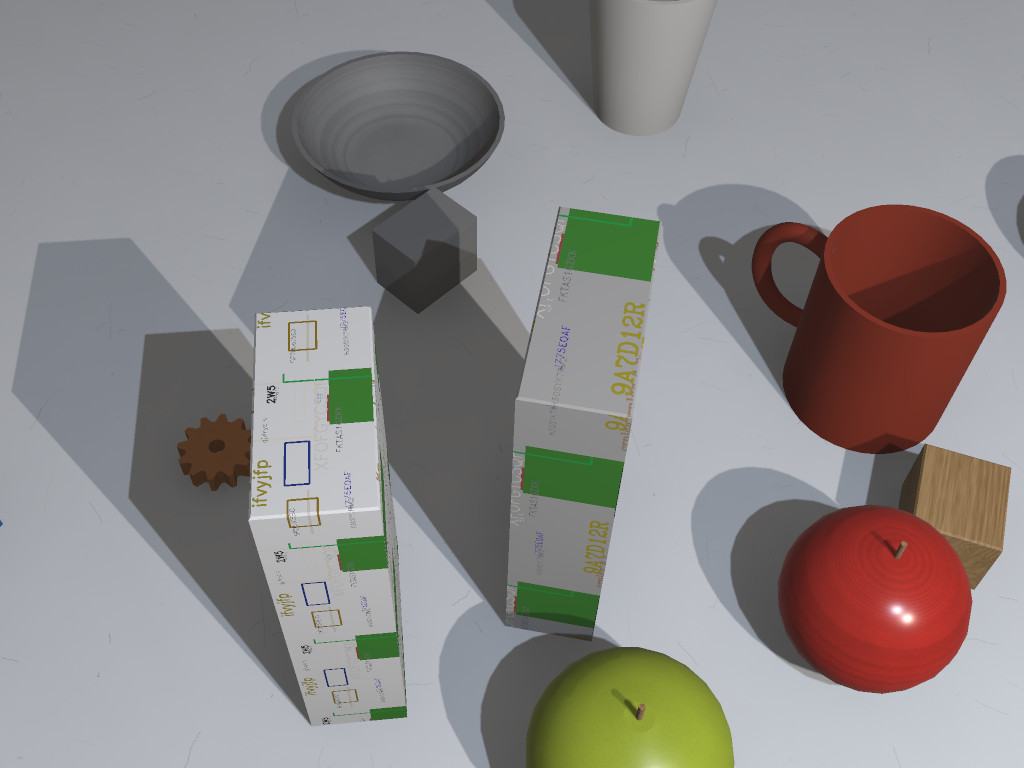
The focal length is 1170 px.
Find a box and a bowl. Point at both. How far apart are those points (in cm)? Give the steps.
Box: at (576, 417), depth ~ 39.3 cm
Bowl: at (398, 124), depth ~ 72.6 cm
Offset across the image ~ 19.5 cm
Depth offset = 72.6 - 39.3 = 33.3 cm
Distance = sqrt(offset across the image**2 + depth offset**2) = sqrt(19.5**2 + 33.3**2) = 38.6 cm
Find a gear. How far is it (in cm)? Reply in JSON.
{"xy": [206, 447], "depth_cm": 57.2}
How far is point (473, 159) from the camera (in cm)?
69.6
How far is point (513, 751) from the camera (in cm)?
49.6
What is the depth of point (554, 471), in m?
0.421
